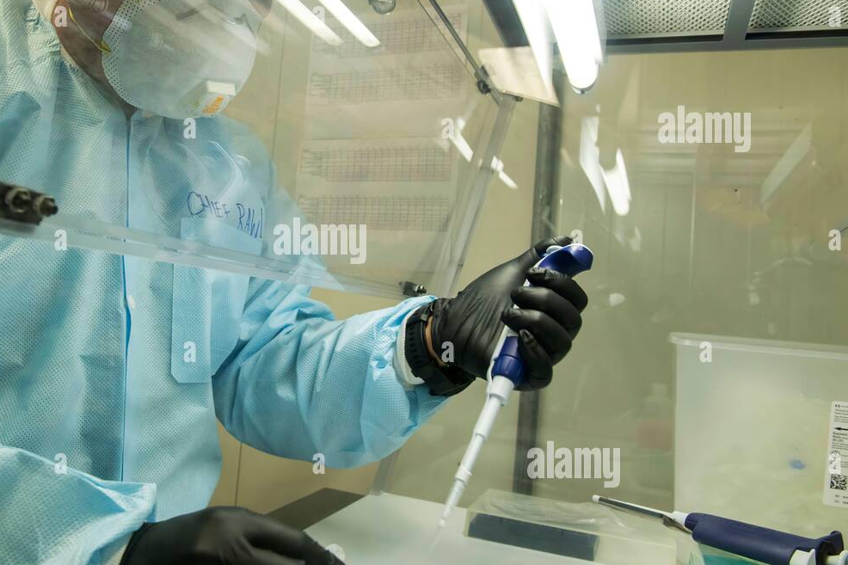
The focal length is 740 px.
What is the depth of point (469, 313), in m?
0.817
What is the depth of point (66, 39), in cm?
64.0
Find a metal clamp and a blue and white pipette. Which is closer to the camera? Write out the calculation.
Metal clamp: at (14, 201), depth ≈ 45.3 cm
Blue and white pipette: at (506, 373), depth ≈ 66.5 cm
Comparison: 45.3 < 66.5
Closer: metal clamp
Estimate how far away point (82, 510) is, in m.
0.513
